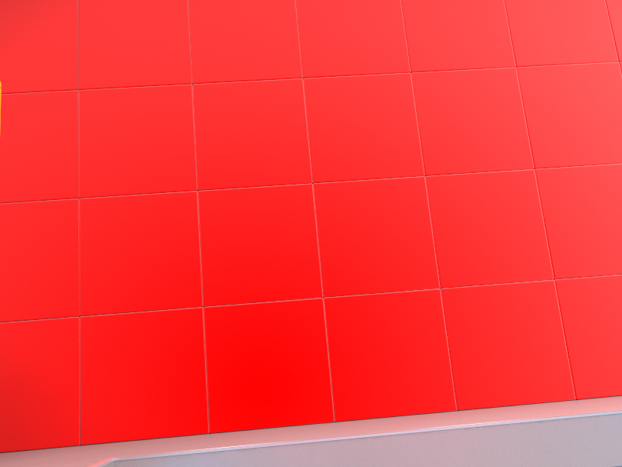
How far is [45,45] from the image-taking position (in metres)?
3.02

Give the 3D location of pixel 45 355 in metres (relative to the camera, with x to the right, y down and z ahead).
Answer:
(-1.06, 0.49, 2.73)

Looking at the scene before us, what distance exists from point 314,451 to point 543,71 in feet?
6.97

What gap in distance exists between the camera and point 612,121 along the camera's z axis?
314 centimetres

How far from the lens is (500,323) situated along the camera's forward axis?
289cm

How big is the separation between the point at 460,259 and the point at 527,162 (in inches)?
21.8

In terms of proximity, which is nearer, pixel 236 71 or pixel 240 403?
pixel 240 403

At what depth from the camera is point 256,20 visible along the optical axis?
312cm

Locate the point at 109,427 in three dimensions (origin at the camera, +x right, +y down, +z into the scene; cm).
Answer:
(-79, 76, 268)

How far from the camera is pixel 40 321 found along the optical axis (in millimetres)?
2753

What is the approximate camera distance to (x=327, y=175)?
2982mm

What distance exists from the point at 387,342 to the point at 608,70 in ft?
5.47

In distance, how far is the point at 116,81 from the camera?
9.86 ft

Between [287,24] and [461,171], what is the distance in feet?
3.45

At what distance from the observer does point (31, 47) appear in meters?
3.01

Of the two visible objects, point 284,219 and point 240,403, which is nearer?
point 240,403

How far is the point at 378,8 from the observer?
318cm

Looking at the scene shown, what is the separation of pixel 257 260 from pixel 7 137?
47.6 inches

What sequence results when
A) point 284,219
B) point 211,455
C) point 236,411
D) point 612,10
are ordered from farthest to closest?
point 612,10, point 284,219, point 236,411, point 211,455

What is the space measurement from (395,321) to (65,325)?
1.35 meters

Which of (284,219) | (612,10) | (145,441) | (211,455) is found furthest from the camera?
(612,10)

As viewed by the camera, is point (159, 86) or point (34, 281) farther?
point (159, 86)

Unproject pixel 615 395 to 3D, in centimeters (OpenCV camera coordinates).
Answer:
(126, 67, 286)
